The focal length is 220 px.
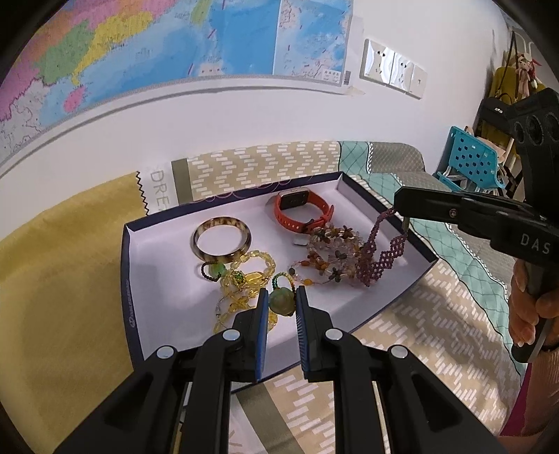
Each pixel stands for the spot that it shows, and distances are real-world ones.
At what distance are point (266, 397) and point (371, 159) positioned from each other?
0.466m

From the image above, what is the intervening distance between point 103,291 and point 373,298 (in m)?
0.274

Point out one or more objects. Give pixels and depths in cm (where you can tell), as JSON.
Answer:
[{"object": "dark purple woven bead band", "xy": [378, 253]}, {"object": "brown-and-cream mottled bangle", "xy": [220, 242]}, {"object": "green jade-like stone pendant", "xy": [284, 302], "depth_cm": 11.9}, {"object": "orange silicone smartwatch", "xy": [303, 209], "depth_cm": 27.0}, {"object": "black cord", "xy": [213, 270]}]

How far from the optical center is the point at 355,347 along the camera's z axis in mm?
69

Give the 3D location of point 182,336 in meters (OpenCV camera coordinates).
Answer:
(-0.078, 0.076, 0.147)

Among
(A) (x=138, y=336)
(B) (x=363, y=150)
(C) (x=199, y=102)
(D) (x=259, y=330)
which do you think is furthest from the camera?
(B) (x=363, y=150)

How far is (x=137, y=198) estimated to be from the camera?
0.245 meters

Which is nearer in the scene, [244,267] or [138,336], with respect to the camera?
[138,336]

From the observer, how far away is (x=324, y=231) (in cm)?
21.7

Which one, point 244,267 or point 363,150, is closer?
point 244,267

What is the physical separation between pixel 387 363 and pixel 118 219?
0.327 metres

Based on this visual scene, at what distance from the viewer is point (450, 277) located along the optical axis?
0.215 meters

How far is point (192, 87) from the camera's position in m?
0.207

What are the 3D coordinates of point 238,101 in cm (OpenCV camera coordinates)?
(-5.9, -19.6, 25.1)

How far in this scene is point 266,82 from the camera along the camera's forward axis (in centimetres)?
24.6

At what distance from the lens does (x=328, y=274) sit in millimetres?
194

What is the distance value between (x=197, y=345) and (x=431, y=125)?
782mm

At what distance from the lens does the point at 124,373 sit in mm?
115
